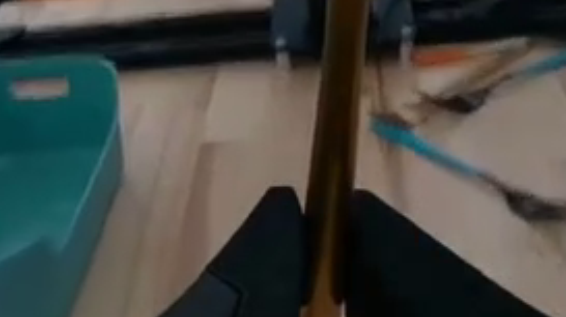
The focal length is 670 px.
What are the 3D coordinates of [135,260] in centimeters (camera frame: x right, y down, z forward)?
(-9.2, 6.3, 42.4)

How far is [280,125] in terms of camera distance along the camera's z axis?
1.708ft

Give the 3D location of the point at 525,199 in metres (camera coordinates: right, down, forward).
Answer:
(0.151, 0.025, 0.425)

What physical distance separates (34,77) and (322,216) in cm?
44.2

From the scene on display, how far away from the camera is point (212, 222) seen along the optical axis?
1.454 ft

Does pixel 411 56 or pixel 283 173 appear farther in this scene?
pixel 411 56

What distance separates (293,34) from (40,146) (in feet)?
0.761

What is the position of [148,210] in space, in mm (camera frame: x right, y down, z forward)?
(-92, 35, 460)

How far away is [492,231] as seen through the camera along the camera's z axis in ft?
1.340

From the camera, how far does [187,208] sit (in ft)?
1.500

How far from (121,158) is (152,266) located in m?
0.096

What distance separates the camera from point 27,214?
46.5 cm

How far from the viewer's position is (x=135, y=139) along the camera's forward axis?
0.528 m

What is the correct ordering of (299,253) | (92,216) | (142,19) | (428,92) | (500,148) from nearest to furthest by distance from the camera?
(299,253) → (92,216) → (500,148) → (428,92) → (142,19)

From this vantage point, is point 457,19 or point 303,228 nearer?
point 303,228

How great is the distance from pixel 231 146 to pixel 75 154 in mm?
119

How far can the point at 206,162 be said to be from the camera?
495 mm

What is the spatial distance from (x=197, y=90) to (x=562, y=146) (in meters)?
0.293

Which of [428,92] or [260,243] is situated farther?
[428,92]

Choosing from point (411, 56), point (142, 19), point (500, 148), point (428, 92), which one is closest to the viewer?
point (500, 148)

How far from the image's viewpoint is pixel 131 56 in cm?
61.5

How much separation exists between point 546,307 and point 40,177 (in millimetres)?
352

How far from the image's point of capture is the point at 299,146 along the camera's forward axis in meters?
0.499
